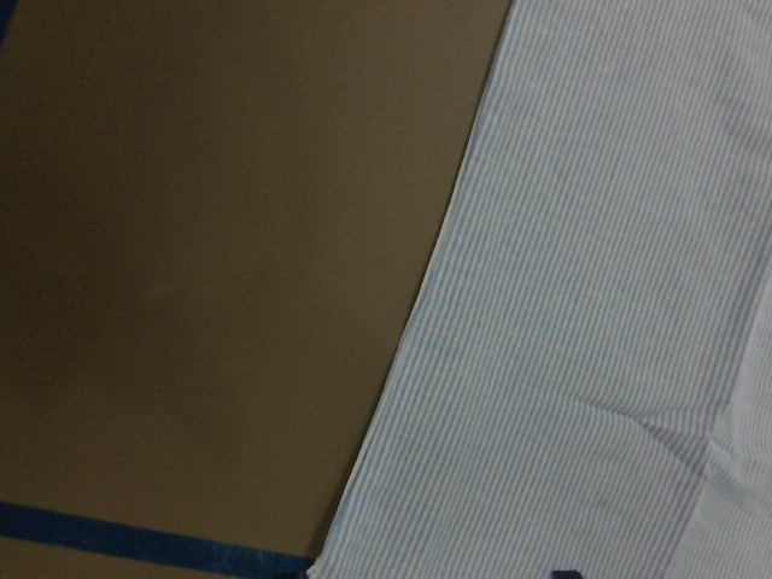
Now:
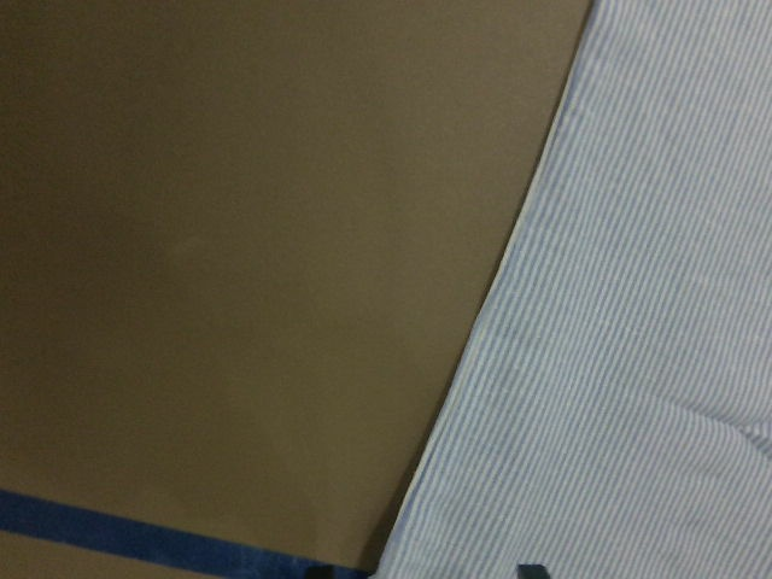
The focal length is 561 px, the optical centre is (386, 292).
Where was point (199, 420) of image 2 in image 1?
[166, 428]
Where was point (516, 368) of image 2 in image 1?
[438, 375]
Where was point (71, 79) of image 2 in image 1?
[51, 149]
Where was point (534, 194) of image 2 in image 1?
[447, 228]
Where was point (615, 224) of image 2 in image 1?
[518, 250]
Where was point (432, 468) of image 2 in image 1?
[368, 463]
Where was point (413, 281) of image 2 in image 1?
[345, 305]
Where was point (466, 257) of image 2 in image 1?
[390, 283]
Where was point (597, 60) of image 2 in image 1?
[495, 115]
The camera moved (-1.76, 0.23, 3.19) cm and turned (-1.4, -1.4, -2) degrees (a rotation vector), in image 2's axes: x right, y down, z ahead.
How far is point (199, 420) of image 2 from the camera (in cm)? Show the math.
Match in image 1: (166, 428)
Lens distortion: small
Without the rotation = (166, 428) rotated by (1.4, 1.4, 2) degrees = (179, 405)
Shift in x = 179 - 199 = -20 px
Pixels from centre = 179 - 386 = -207 px
Depth = (focal length * move right - pixels from centre * move ahead) / shift = (561 * (-1.76) - (-207) * 3.19) / (-20) = (-987.36 - (-660.33)) / (-20) = -327.03 / (-20) = 16.4 cm
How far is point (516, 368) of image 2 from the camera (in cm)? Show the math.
Match in image 1: (438, 375)
Lens distortion: small
Without the rotation = (438, 375) rotated by (1.4, 1.4, 2) degrees = (449, 363)
Shift in x = 449 - 516 = -67 px
Pixels from centre = 449 - 386 = 63 px
Depth = (focal length * move right - pixels from centre * move ahead) / shift = (561 * (-1.76) - 63 * 3.19) / (-67) = (-987.36 - 200.97) / (-67) = -1188.33 / (-67) = 17.7 cm
